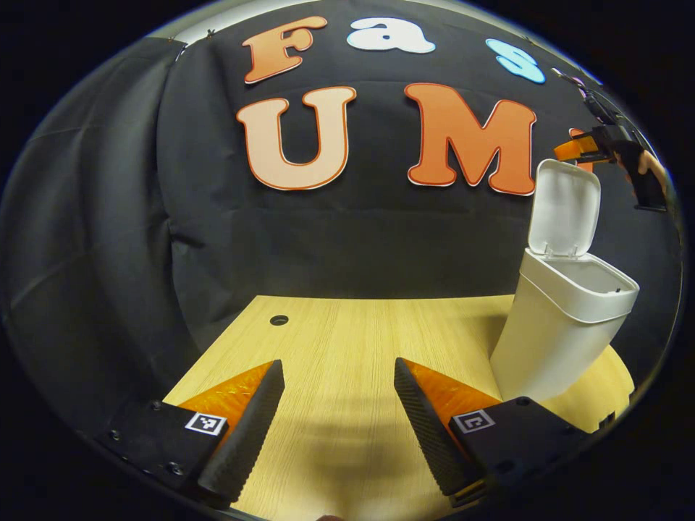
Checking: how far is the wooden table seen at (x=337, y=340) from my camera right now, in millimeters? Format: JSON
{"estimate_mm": 533}
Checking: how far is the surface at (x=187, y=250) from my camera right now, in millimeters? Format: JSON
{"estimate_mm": 498}
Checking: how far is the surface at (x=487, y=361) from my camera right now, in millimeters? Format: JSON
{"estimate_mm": 428}
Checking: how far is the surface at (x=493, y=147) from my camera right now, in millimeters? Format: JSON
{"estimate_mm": 423}
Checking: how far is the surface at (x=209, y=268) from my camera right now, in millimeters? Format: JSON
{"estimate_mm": 557}
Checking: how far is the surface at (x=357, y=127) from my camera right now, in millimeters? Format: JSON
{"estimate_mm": 437}
